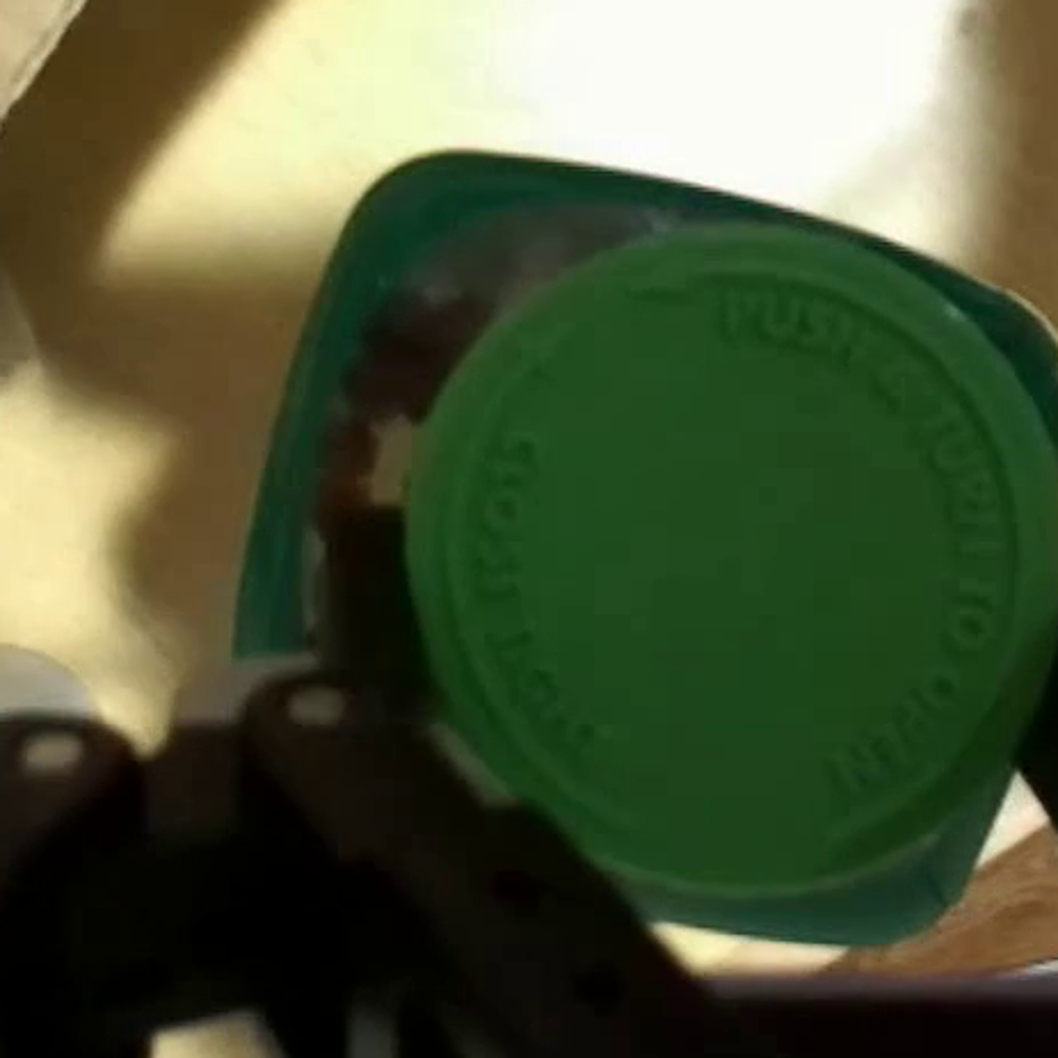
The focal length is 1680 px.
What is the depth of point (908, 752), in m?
0.137
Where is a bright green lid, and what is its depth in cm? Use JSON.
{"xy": [734, 490], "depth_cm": 13.8}
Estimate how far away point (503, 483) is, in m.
0.140
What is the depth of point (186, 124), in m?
0.487
